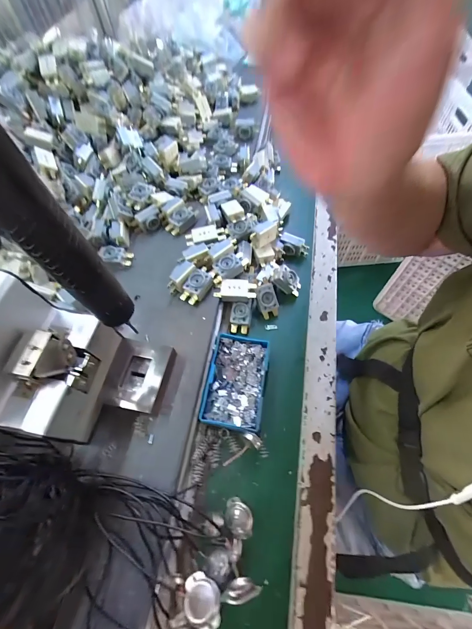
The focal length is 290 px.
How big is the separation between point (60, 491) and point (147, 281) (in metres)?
0.27

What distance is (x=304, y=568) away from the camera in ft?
0.93

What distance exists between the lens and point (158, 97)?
1.713 feet

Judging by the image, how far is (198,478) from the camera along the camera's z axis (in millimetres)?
318

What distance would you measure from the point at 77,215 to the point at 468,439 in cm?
55.2

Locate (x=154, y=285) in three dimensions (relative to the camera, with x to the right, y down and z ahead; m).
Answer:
(-0.120, -0.043, 0.422)

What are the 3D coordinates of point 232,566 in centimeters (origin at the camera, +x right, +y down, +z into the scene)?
(-0.3, 24.1, 27.2)

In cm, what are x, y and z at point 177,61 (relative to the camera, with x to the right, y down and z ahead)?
(-12.3, -52.7, 59.4)

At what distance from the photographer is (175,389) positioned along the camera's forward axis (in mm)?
347

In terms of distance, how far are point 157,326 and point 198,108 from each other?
46.1cm

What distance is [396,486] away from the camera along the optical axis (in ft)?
1.03

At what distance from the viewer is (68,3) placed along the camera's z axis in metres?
1.68

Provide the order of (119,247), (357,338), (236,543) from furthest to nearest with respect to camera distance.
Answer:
(357,338)
(119,247)
(236,543)

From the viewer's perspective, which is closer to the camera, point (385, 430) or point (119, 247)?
point (385, 430)

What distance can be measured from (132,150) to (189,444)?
0.49 metres

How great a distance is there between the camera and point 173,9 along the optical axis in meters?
0.67

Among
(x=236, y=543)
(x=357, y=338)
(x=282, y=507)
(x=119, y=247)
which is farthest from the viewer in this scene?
(x=357, y=338)

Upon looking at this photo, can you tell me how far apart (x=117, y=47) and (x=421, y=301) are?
111.5 cm

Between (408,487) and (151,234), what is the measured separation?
18.85 inches

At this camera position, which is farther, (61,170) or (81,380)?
(61,170)

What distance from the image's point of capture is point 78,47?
0.51 meters

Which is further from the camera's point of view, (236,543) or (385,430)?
(385,430)

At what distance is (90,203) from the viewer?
475 millimetres
